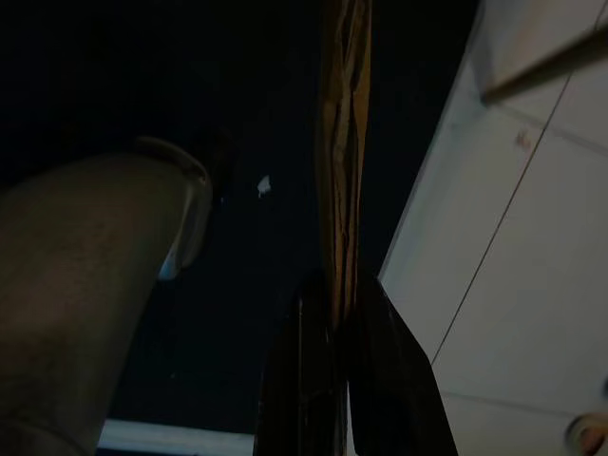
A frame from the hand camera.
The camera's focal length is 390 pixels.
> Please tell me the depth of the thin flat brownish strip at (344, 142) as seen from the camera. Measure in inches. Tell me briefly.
Around 3.1in.
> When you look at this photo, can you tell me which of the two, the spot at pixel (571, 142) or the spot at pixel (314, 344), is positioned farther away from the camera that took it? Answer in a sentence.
The spot at pixel (571, 142) lies farther out.
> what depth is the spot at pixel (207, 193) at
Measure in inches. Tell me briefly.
Maybe 10.7in.
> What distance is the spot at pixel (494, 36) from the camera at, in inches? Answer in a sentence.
The camera is 23.3in from the spot at pixel (494, 36).
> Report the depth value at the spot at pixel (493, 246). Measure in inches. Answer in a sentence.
I'd estimate 28.3in.
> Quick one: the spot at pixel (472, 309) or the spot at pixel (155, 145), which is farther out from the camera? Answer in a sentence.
My answer is the spot at pixel (472, 309).
